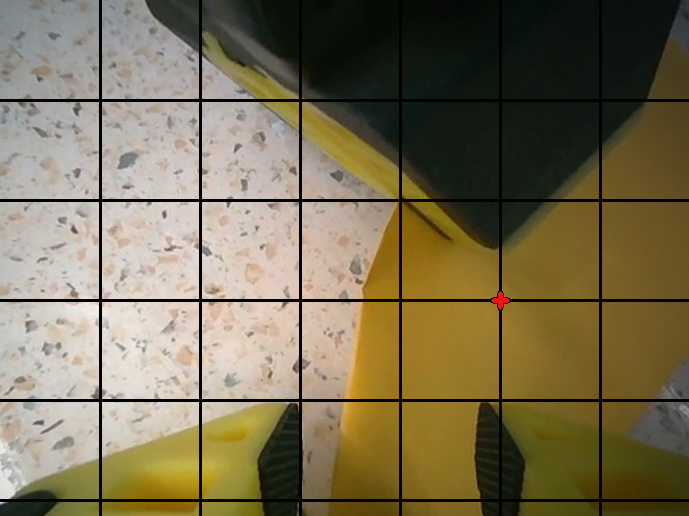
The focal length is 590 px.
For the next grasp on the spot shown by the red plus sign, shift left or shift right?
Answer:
right
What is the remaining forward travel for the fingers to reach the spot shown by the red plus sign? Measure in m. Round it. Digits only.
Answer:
0.04
